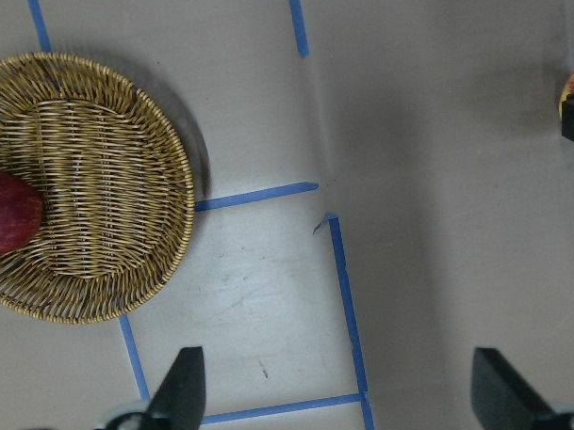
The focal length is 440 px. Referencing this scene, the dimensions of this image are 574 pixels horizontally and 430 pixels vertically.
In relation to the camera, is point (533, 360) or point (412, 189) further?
point (533, 360)

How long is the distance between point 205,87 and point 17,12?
0.188 m

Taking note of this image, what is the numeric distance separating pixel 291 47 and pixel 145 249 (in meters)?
0.244

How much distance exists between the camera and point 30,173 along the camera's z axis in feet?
1.424

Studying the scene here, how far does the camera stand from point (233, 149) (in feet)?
1.391

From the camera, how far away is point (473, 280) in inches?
17.22

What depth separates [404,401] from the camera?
0.467 m

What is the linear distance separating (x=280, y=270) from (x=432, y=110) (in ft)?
0.704

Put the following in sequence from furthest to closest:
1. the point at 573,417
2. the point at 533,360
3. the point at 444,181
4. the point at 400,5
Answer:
the point at 533,360 → the point at 444,181 → the point at 400,5 → the point at 573,417

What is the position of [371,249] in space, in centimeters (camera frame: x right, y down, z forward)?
(8.5, 3.5, 43.6)

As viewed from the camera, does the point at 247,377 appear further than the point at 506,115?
Yes

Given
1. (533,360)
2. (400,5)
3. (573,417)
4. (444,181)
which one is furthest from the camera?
(533,360)

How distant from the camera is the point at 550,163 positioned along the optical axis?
16.18 inches

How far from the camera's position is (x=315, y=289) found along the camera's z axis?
447 mm

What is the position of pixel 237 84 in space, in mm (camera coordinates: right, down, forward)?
(-46, -124, 412)

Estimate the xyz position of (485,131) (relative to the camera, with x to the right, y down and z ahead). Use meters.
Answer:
(0.188, -0.079, 0.409)

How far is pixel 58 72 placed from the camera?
0.393 meters

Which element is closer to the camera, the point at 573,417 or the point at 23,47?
the point at 573,417

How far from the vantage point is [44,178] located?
43.3 centimetres

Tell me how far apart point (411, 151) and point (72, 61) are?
316 mm

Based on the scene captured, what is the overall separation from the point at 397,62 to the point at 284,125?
0.119m

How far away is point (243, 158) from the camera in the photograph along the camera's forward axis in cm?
42.5

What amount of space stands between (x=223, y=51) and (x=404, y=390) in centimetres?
39.2
